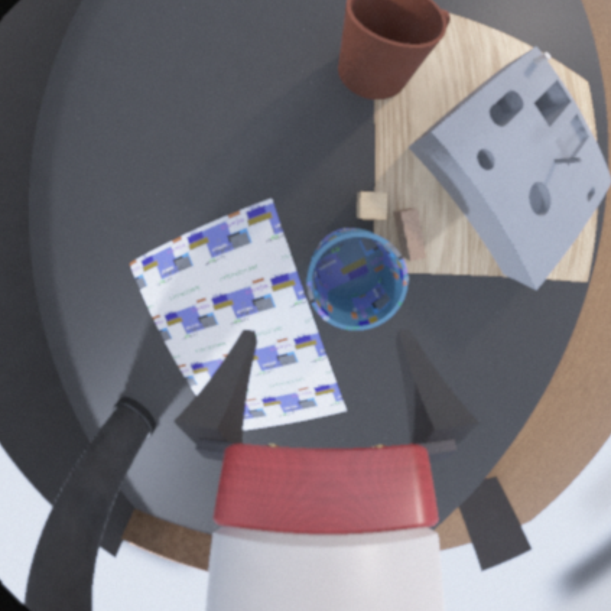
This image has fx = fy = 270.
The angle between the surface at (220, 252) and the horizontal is 0°.
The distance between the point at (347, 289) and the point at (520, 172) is 226 millimetres.
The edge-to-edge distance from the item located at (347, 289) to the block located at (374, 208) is 11 millimetres.
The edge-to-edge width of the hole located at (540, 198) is 37 millimetres.
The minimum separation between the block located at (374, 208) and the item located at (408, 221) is 13 millimetres.
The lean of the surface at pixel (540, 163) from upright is 90°.
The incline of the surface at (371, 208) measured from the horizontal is 0°.
